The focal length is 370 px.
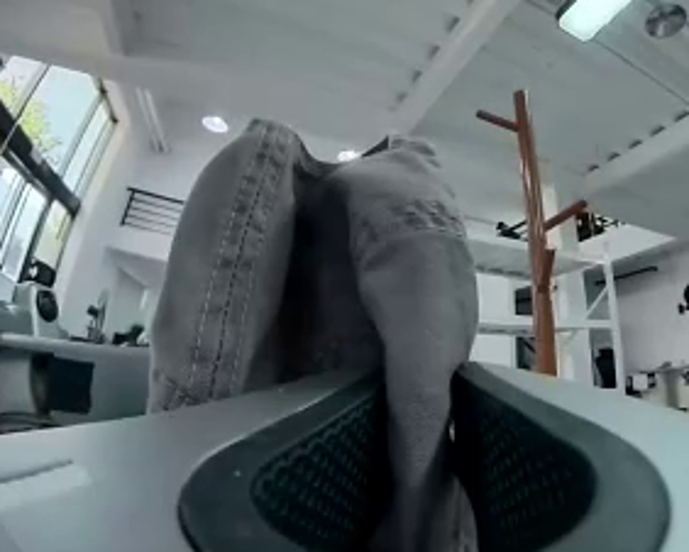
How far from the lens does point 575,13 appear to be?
3.537ft

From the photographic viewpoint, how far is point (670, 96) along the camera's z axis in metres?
1.742

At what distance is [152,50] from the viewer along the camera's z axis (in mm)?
2142

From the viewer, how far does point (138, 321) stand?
917.8 cm

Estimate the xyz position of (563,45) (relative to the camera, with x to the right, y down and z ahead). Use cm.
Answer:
(125.2, -132.2, 161.6)

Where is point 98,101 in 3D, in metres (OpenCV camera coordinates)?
(-4.743, -2.945, 6.023)

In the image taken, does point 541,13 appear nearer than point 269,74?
Yes

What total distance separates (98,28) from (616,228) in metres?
6.420

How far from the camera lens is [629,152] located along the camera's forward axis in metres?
2.444

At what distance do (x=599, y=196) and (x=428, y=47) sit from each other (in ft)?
7.888

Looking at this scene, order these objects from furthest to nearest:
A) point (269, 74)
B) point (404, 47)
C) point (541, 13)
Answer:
point (269, 74) > point (404, 47) > point (541, 13)

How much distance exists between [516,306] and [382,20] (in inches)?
179.81

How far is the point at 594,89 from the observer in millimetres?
1894

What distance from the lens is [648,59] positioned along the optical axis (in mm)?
1511

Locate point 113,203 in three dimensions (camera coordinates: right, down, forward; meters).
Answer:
(-4.891, -1.290, 7.368)

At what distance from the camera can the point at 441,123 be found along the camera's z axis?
2609 millimetres

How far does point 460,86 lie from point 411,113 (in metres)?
0.389

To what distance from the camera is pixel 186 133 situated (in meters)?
7.612

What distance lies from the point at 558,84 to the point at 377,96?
50.98 inches

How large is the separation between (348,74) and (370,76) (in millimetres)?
152

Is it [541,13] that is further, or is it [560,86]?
[560,86]

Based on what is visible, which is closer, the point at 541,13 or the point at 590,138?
the point at 541,13

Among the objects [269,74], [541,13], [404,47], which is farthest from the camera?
[269,74]
